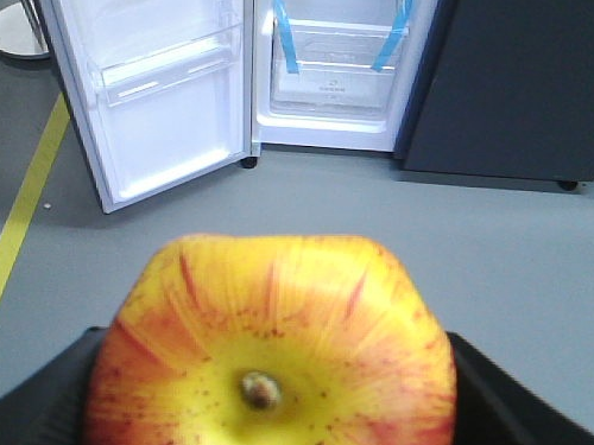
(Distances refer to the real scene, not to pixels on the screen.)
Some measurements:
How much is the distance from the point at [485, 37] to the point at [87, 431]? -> Approximately 119.4 centimeters.
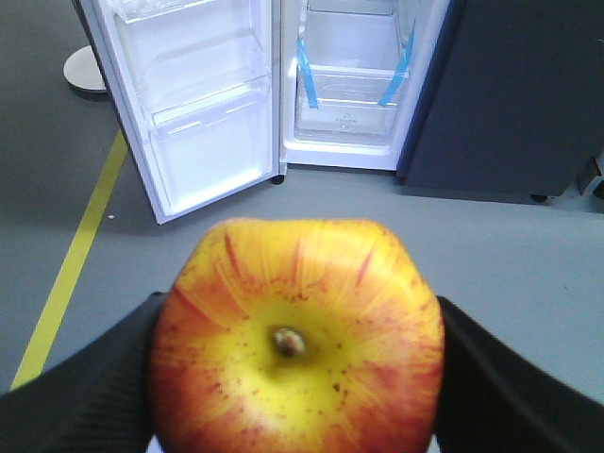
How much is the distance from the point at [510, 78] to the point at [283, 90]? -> Approximately 53.5 centimeters.
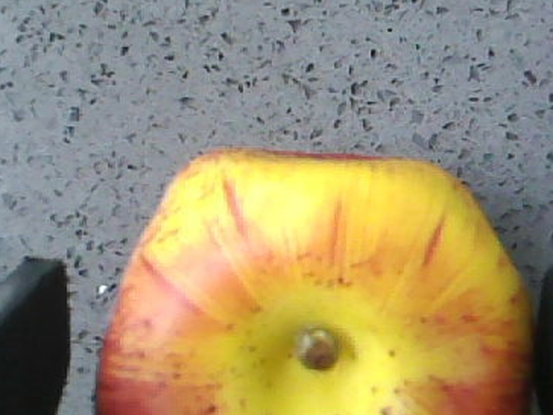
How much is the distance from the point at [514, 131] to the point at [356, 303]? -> Approximately 8.5 centimeters.
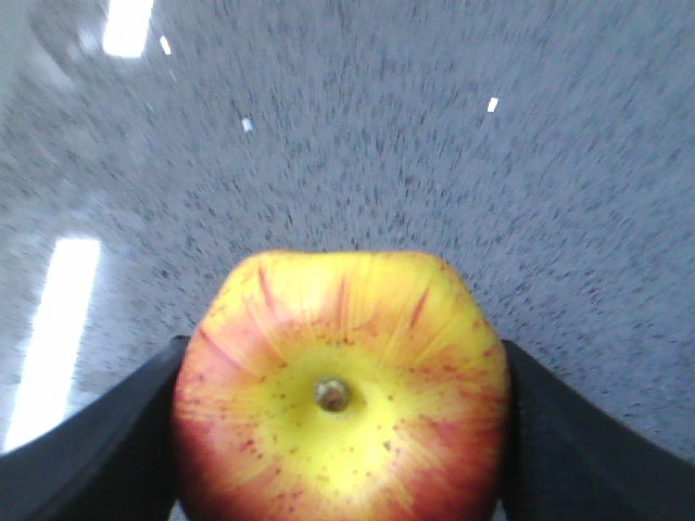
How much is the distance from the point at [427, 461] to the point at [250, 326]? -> Approximately 3.6 centimeters.
